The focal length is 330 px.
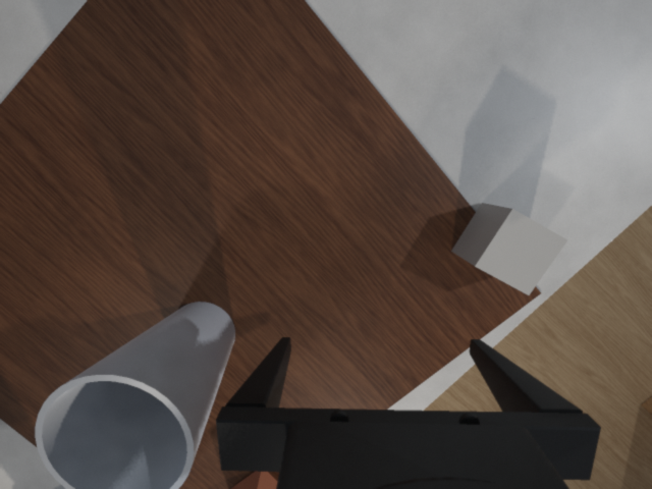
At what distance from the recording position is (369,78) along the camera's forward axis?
0.708 feet

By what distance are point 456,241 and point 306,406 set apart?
0.572 ft

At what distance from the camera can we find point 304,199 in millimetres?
231

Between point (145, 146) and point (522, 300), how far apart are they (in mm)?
290

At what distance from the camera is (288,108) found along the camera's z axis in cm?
21.9

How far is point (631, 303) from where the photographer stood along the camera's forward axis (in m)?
0.988

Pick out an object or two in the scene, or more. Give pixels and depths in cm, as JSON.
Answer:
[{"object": "cup", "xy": [129, 419], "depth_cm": 19.2}, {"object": "cube", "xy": [508, 246], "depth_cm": 19.7}]

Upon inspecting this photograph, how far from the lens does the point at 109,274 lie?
244 mm

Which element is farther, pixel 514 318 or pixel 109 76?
pixel 514 318

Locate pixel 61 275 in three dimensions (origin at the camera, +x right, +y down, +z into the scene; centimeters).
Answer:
(-19.5, 2.3, 24.4)

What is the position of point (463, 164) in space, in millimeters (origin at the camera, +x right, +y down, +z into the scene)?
(94, -55, 227)

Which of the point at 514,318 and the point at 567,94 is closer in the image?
the point at 567,94

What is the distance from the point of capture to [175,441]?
184mm

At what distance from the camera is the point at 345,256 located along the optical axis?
0.787 feet

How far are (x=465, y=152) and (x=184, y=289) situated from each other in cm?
22.2

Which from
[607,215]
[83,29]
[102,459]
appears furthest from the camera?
[607,215]

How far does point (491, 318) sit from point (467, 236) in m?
0.071

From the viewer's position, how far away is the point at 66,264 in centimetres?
24.3
